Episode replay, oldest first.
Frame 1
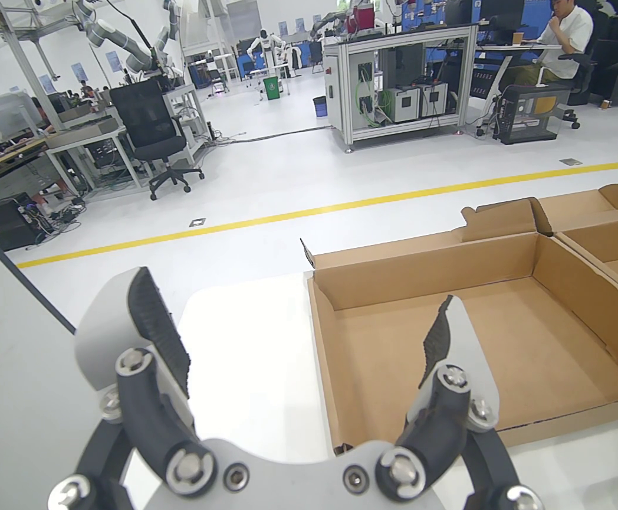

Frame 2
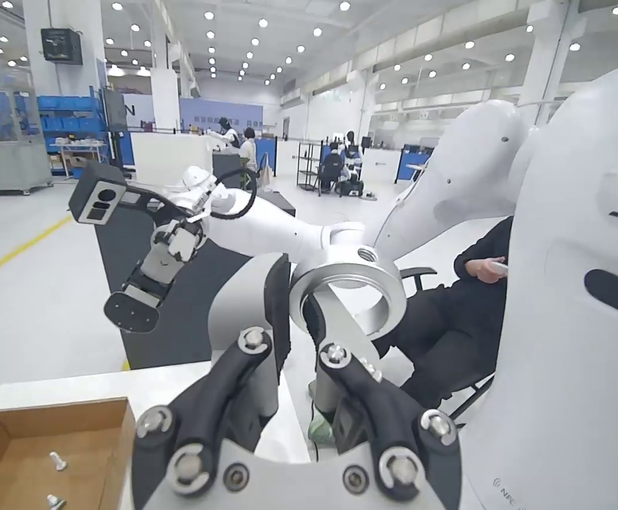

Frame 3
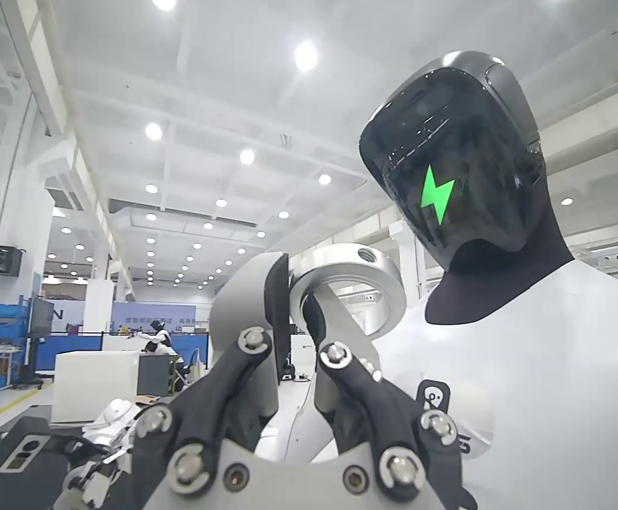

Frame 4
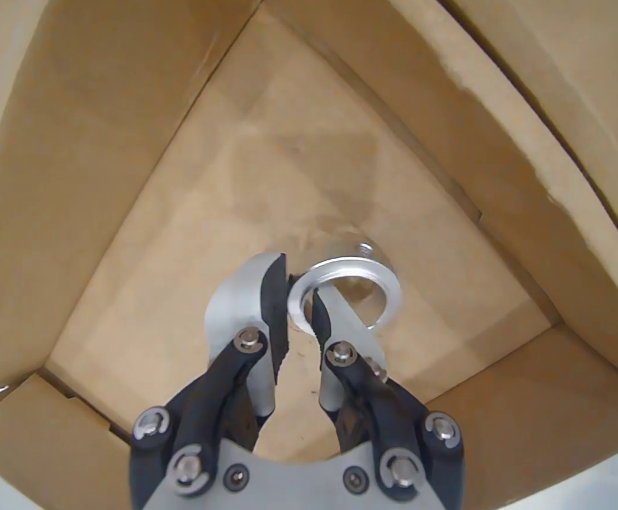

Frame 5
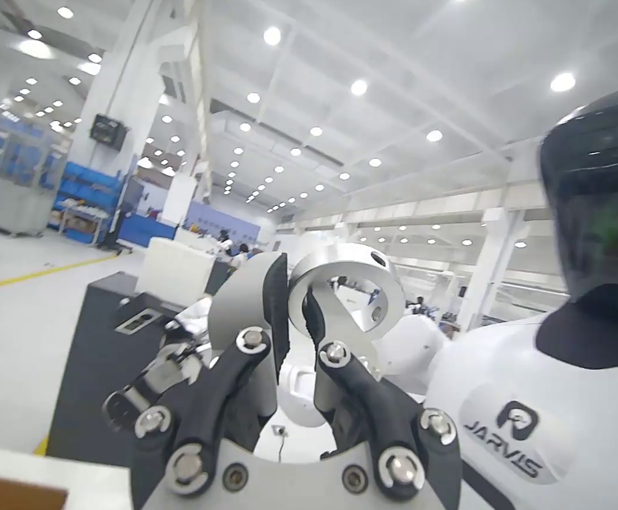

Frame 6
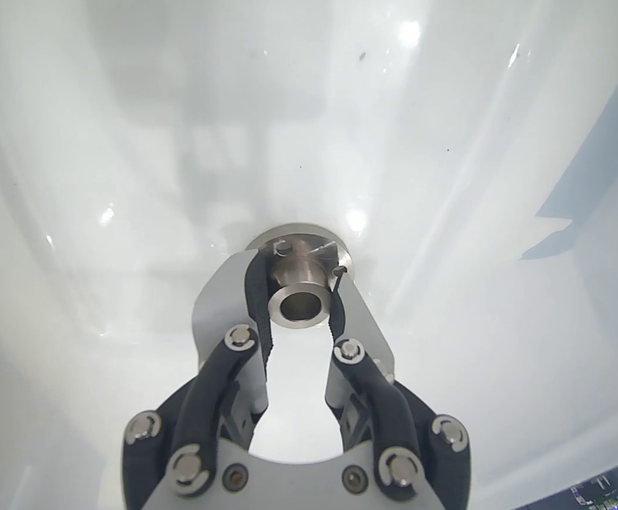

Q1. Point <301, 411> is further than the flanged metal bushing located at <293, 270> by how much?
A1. 0.11 m behind.

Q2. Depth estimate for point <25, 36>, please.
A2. Estimated at 0.07 m.

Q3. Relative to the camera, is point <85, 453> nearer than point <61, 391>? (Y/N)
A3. N

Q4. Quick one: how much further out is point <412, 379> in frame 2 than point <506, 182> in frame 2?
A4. About 0.70 m further away.

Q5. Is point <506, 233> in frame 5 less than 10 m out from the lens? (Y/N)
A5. Y

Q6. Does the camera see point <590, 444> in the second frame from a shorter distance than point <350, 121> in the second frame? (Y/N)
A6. Y

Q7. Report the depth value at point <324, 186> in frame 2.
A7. I'd estimate 5.65 m.

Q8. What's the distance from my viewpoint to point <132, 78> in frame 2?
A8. Maybe 6.27 m.

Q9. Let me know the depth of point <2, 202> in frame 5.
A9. Approximately 4.11 m.

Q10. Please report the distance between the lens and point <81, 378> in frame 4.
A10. Its depth is about 0.20 m.

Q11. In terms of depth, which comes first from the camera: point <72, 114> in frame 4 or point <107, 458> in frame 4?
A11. Pretty sure it's point <72, 114> in frame 4.

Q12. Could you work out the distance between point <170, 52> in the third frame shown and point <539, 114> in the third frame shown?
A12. ~5.59 m

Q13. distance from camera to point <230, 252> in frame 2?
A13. 1.12 m from the camera.

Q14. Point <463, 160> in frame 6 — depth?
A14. It's roughly 0.12 m from the lens.

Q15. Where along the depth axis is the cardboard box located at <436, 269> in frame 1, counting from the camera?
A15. 0.39 m, roughly.

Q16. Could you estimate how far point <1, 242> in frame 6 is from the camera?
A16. Its depth is about 0.11 m.

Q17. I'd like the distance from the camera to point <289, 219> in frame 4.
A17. 0.14 m.

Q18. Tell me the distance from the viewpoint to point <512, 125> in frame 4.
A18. Looks like 0.06 m.

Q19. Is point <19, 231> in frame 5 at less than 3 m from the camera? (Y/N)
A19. N

